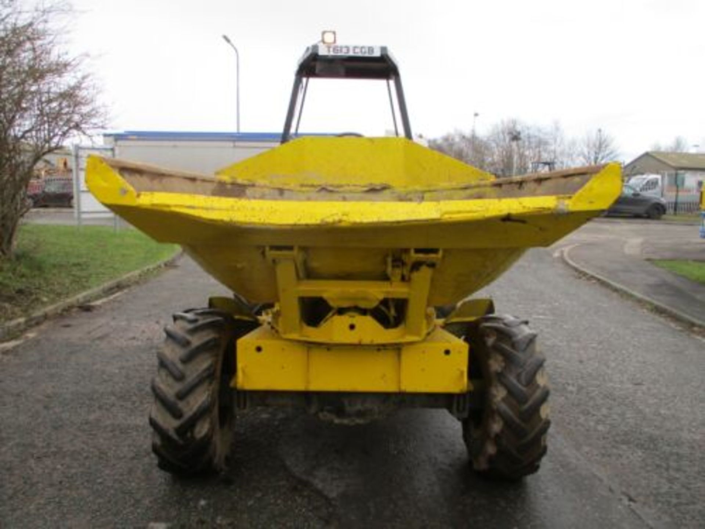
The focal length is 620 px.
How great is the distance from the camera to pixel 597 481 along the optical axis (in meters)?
3.46

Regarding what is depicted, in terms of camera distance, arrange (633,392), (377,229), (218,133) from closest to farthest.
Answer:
(377,229) < (633,392) < (218,133)

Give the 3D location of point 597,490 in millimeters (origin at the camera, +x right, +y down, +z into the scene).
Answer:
(1317, 1213, 3357)

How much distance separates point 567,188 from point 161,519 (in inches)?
94.7

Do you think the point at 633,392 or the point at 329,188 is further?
the point at 633,392

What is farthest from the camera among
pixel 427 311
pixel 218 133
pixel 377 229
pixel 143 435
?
pixel 218 133

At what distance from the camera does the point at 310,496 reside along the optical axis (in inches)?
125

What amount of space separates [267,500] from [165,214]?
5.35 ft

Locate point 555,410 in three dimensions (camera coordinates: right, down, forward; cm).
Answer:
(149, 107, 460)

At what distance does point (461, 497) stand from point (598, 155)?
208ft

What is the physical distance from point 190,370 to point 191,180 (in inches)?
40.3

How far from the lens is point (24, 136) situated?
309 inches

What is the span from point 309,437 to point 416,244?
188 cm

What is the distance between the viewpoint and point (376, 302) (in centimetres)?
293

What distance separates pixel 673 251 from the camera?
50.2 feet

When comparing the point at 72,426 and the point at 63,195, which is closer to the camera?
the point at 72,426

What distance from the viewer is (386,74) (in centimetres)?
572

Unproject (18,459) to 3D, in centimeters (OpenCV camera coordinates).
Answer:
(-189, 110, 353)

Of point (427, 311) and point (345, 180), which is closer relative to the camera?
point (427, 311)

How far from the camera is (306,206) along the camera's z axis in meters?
2.42

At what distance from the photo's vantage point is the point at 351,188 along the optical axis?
13.1 feet

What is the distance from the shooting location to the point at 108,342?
20.1 ft

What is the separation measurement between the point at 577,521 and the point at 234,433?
2020mm
